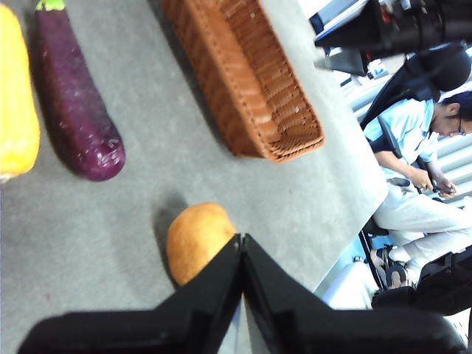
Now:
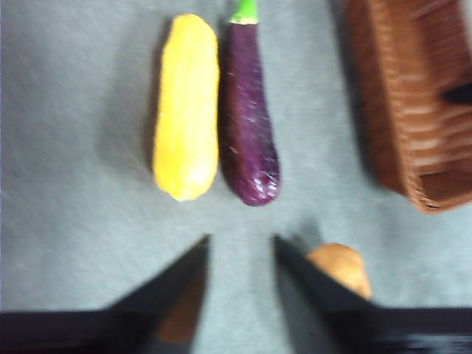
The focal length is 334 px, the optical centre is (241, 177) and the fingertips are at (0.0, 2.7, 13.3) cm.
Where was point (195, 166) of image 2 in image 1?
[10, 135]
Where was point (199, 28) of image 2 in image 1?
out of view
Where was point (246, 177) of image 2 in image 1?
[82, 148]
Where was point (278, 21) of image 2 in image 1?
[96, 17]
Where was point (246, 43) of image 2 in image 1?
[57, 27]
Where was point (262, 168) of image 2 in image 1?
[99, 137]
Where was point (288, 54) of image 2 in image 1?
[114, 46]
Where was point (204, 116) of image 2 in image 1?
[14, 88]
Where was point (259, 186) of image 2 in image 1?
[99, 154]
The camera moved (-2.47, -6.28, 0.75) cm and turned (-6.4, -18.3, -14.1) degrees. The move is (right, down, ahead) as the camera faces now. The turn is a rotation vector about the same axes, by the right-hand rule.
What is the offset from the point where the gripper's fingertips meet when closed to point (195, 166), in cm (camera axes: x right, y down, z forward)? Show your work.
Match in image 1: (10, 135)
Lens distortion: small
Corrected for the turn = (10, 135) rotated by (6.4, 18.3, 14.1) degrees = (157, 68)
Disparity in y = 68 − 166 = -98 px
Pixels from centre = 68 − 177 = -109 px
Depth = (focal length × move down − pixels from centre × move ahead) ÷ disparity = (334 × (-6.28) − (-109) × 0.75) ÷ (-98) = (-2097.52 − (-81.75)) ÷ (-98) = -2015.77 ÷ (-98) = 20.6 cm
Right of the camera = (x − centre x) × depth ÷ focal length = (195 − 241) × 20.6 ÷ 334 = -2.8 cm
Down from the camera = (y − centre y) × depth ÷ focal length = (166 − 177) × 20.6 ÷ 334 = -0.7 cm
Offset = (right, down, depth) − fingertips = (-2.8, -0.7, 20.6) − (0.0, 2.7, 13.3) = (-2.8, -3.4, 7.3) cm
Between the fingers? no
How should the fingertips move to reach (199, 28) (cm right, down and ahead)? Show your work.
Match in image 1: out of view, so can't triangulate
Depth ≈ 23.0 cm
Right of the camera = (x − centre x) × depth ÷ focal length = (199 − 241) × 23.0 ÷ 334 = -2.9 cm
Down from the camera = (y − centre y) × depth ÷ focal length = (28 − 177) × 23.0 ÷ 334 = -10.3 cm
Offset = (right, down, depth) − fingertips = (-2.9, -10.3, 23.0) − (0.0, 2.7, 13.3) = (-2.9, -13.0, 9.7) cm
Between the fingers? no
